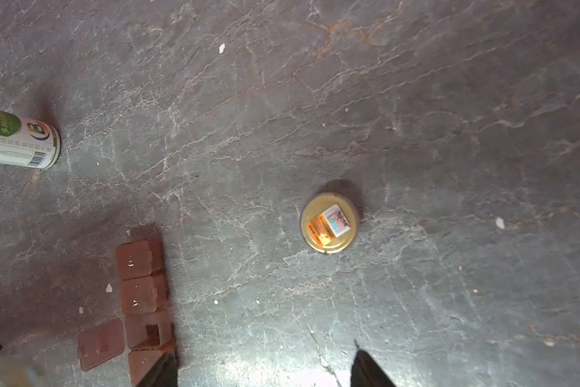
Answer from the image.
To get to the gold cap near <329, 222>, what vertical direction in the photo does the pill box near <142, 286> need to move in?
up
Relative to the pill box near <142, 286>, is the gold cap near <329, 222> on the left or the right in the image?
right
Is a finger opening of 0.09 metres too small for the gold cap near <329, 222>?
no
